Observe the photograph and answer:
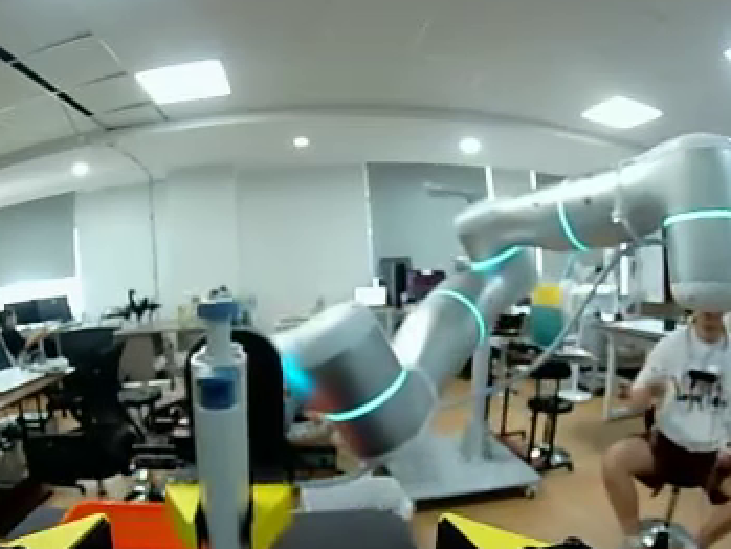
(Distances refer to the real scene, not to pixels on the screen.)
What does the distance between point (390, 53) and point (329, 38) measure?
1.510 ft

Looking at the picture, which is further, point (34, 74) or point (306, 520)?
point (34, 74)

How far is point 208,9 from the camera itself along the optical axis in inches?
77.92

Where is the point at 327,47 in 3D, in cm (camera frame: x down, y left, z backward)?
(-149.5, 16.8, -263.8)

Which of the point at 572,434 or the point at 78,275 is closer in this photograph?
the point at 572,434

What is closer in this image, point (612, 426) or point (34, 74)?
point (34, 74)

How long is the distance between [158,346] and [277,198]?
7.637 feet

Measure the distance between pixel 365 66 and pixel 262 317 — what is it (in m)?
3.175

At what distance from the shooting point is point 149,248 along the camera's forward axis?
496.1 cm

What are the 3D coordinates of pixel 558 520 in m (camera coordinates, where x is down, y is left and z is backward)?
(1.123, -1.017, -1.805)

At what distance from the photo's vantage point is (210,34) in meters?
2.258

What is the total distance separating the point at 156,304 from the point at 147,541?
4307 millimetres

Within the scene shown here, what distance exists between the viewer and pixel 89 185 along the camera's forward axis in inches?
181.20

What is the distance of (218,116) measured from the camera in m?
3.540

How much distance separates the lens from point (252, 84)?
3128mm

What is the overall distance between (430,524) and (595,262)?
498.4 centimetres

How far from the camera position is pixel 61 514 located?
57.4 cm

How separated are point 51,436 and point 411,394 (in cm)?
153.2

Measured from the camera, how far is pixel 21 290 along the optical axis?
15.067 feet

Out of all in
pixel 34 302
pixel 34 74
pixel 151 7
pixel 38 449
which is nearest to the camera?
pixel 38 449

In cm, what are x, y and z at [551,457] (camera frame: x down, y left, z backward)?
(103.6, -119.1, -239.3)

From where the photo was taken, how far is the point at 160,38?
216.5 centimetres

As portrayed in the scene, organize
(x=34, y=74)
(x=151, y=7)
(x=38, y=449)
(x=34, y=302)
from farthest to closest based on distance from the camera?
(x=34, y=302)
(x=34, y=74)
(x=151, y=7)
(x=38, y=449)
